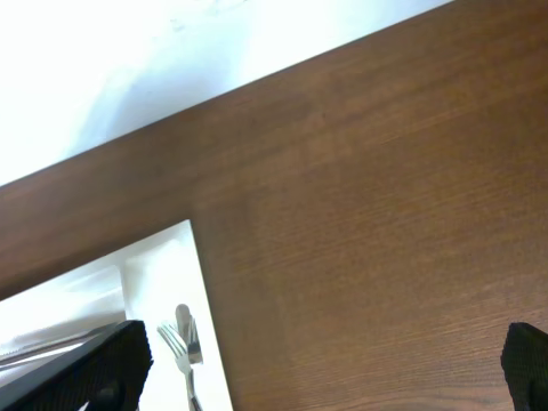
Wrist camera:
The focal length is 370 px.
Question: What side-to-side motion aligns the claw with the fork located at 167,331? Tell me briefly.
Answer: From here, 17.5 cm left.

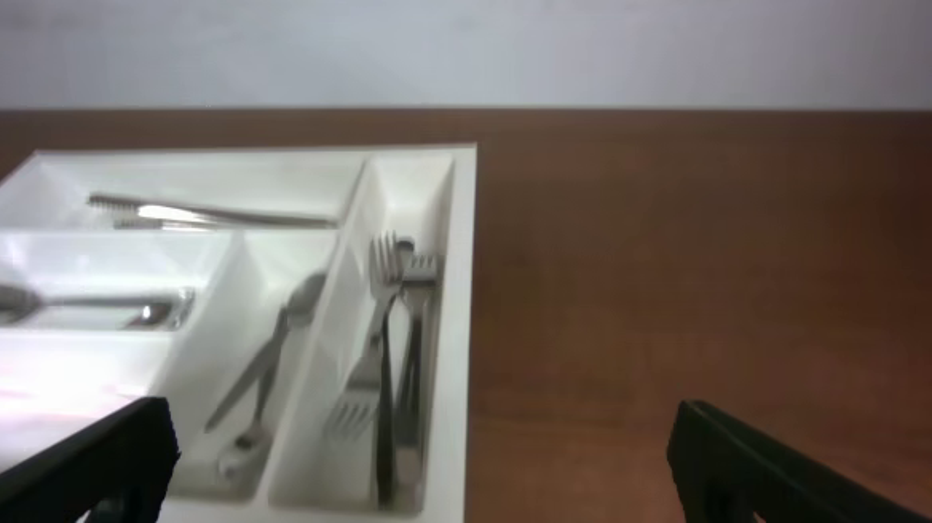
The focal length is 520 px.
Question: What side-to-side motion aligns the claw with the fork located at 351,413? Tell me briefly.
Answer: From here, 4.0 cm left.

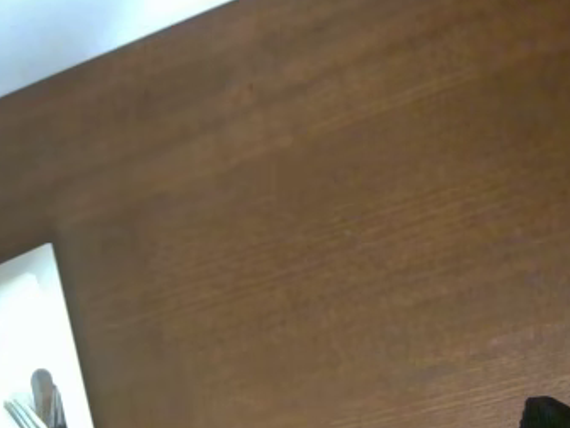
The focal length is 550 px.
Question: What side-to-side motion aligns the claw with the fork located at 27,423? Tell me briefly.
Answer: From here, 16.6 cm left.

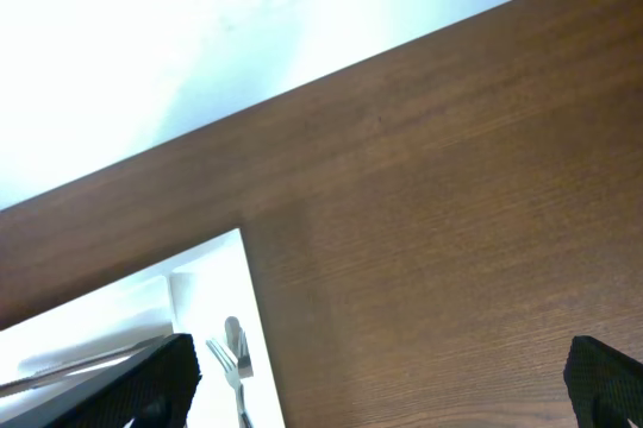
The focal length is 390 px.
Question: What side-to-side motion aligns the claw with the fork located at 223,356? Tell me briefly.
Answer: From here, 16.6 cm left.

